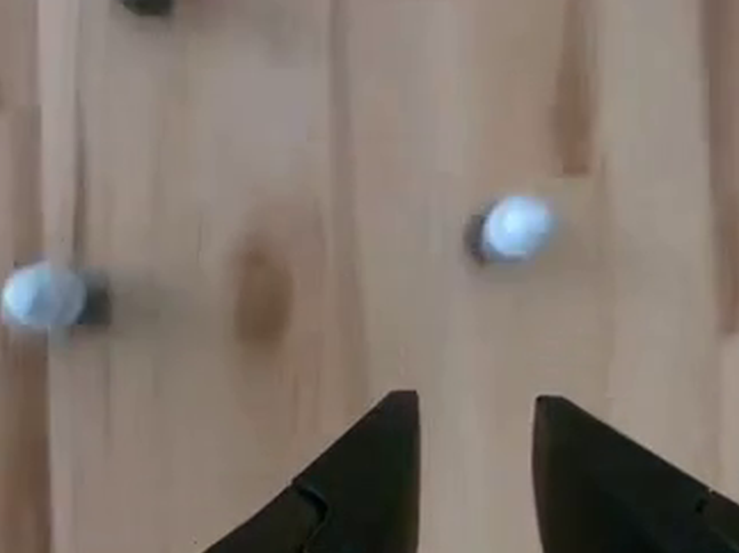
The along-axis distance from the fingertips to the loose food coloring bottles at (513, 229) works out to 11cm.
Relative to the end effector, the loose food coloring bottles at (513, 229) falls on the right.
